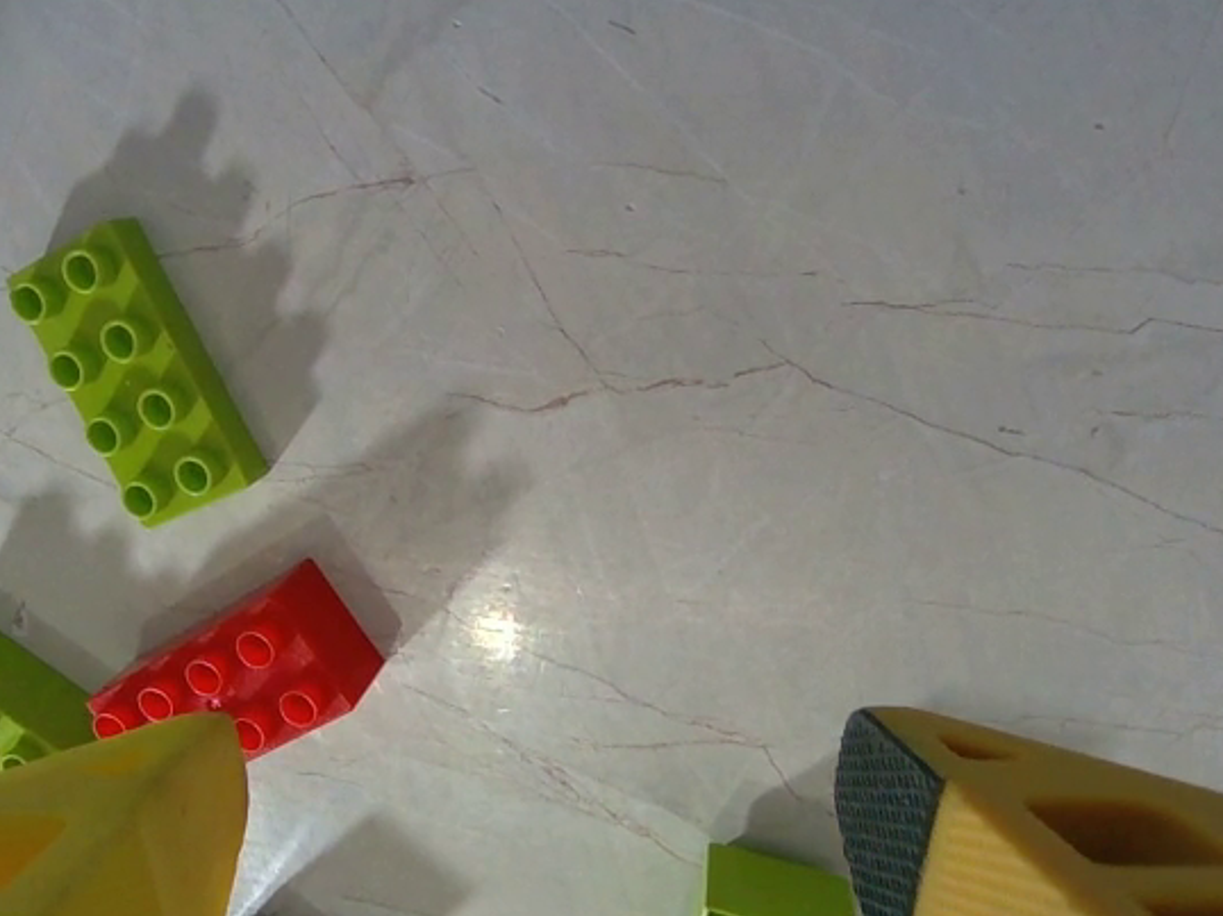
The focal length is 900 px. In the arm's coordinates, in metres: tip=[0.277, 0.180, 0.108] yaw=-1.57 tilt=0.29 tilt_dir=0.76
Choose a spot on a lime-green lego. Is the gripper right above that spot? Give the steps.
Lime-green lego: at (96, 301)
Going straight down, the gripper lands at: (634, 478)
Gap right in the image ≈ -0.114 m
Gap up in the image ≈ 0.037 m
Image right, in the arm's axes = (cos(yaw), sin(yaw)) = (cos(-1.57), sin(-1.57)) = (0.001, -1.000)
Image up, in the arm's axes = (-sin(yaw), cos(yaw)) = (1.000, 0.001)
Move = gap right × image right + gap up × image up = -0.114 × (0.001, -1.000) + 0.037 × (1.000, 0.001) = (0.037, 0.114) m
New position = tip + move = (0.277, 0.180) + (0.037, 0.114) = (0.314, 0.294) m
Length of the move = √(0.037² + 0.114²) = 0.120 m
Lined up (within 0.02 m)? 0.120 ≥ 0.02, so no
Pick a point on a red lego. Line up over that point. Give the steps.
Red lego: at (283, 660)
Going straight down, the gripper lands at: (634, 478)
Gap right in the image ≈ -0.074 m
Gap up in the image ≈ -0.040 m
Image right, in the arm's axes = (cos(yaw), sin(yaw)) = (cos(-1.57), sin(-1.57)) = (0.001, -1.000)
Image up, in the arm's axes = (-sin(yaw), cos(yaw)) = (1.000, 0.001)
Move = gap right × image right + gap up × image up = -0.074 × (0.001, -1.000) + (-0.040) × (1.000, 0.001) = (-0.040, 0.074) m
New position = tip + move = (0.277, 0.180) + (-0.040, 0.074) = (0.237, 0.254) m
Length of the move = √((-0.040)² + 0.074²) = 0.084 m
Lined up before the move (within 0.02 m)? 0.084 ≥ 0.02, so no
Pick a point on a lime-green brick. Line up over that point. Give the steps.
Lime-green brick: at (774, 910)
Going straight down, the gripper lands at: (634, 478)
Gap right in the image ≈ 0.032 m
Gap up in the image ≈ -0.088 m
Image right, in the arm's axes = (cos(yaw), sin(yaw)) = (cos(-1.57), sin(-1.57)) = (0.001, -1.000)
Image up, in the arm's axes = (-sin(yaw), cos(yaw)) = (1.000, 0.001)
Move = gap right × image right + gap up × image up = 0.032 × (0.001, -1.000) + (-0.088) × (1.000, 0.001) = (-0.088, -0.032) m
New position = tip + move = (0.277, 0.180) + (-0.088, -0.032) = (0.189, 0.148) m
Length of the move = √((-0.088)² + (-0.032)²) = 0.094 m
Lined up before the move (within 0.02 m)? 0.094 ≥ 0.02, so no
